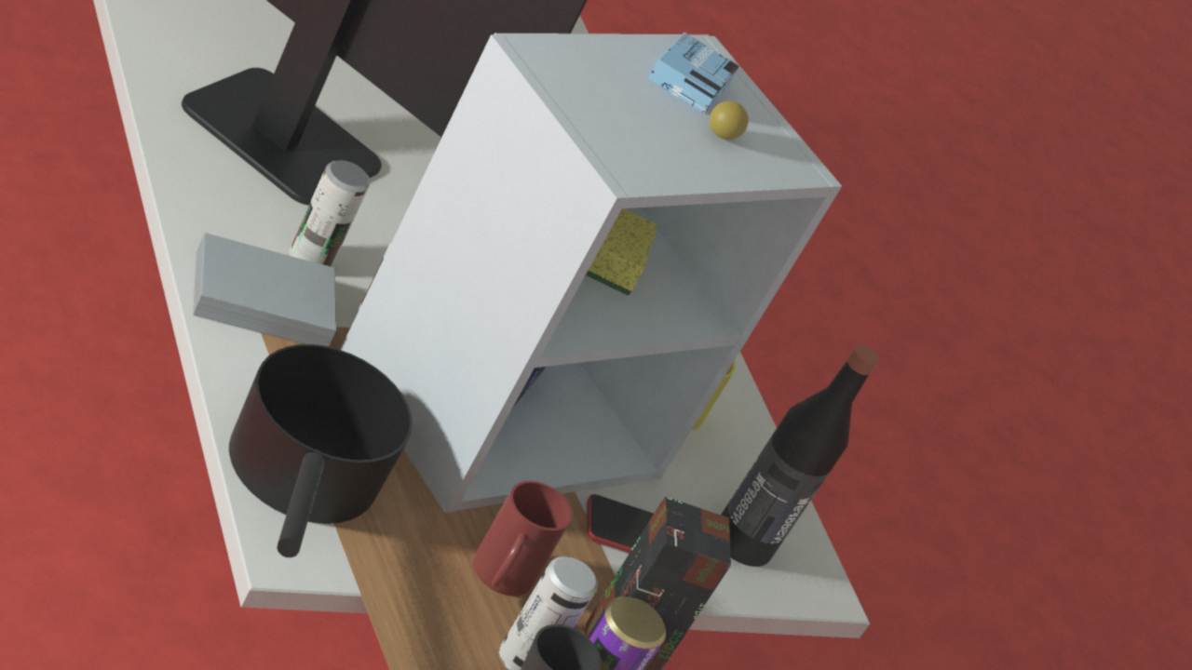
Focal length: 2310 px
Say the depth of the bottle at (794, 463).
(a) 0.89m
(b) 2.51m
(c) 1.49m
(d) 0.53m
(b)
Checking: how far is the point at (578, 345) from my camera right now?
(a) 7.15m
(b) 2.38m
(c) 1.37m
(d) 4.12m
(b)
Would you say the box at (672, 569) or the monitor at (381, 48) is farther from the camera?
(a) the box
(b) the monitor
(b)
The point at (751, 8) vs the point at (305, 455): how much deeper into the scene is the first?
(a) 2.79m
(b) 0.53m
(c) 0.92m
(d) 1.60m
(a)
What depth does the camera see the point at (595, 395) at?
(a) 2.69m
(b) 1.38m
(a)
